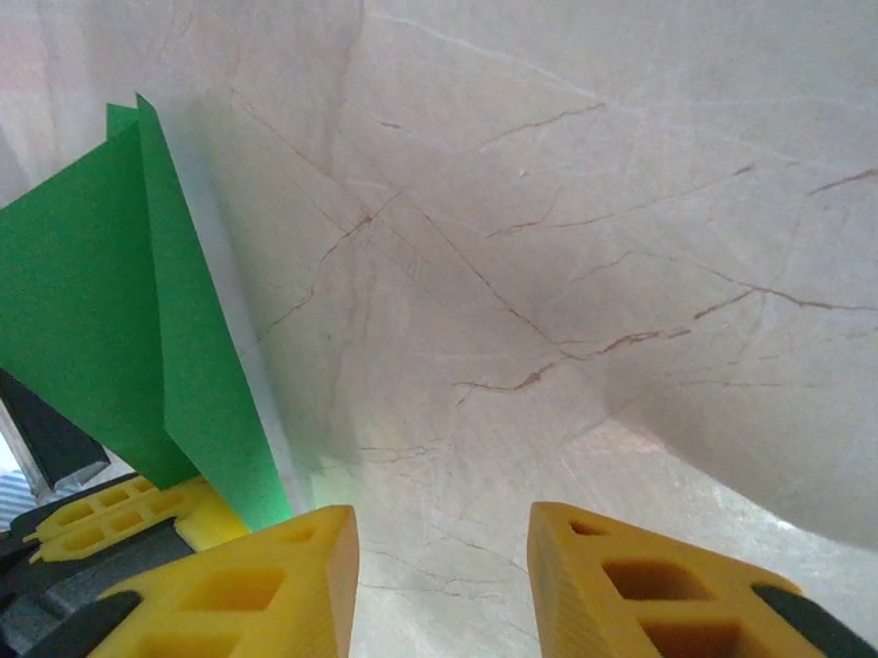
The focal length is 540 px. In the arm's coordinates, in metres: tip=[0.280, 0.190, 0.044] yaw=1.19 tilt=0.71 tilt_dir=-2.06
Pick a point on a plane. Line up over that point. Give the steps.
Plane: at (124, 315)
Spot straight below the gripper: (545, 443)
Gap right in the picture ≈ -0.133 m
Gap up in the picture ≈ 0.009 m
Picture right, in the arm's axes = (cos(yaw), sin(yaw)) = (cos(1.19), sin(1.19)) = (0.372, 0.928)
Picture up, in the arm's axes = (-sin(yaw), cos(yaw)) = (-0.928, 0.372)
Move = gap right × picture right + gap up × picture up = -0.133 × (0.372, 0.928) + 0.009 × (-0.928, 0.372) = (-0.058, -0.120) m
Target = tip + move = (0.280, 0.190) + (-0.058, -0.120) = (0.222, 0.070) m
Length of the move = √((-0.058)² + (-0.120)²) = 0.133 m
Lined up before the move (within 0.02 m)? 0.133 ≥ 0.02, so no
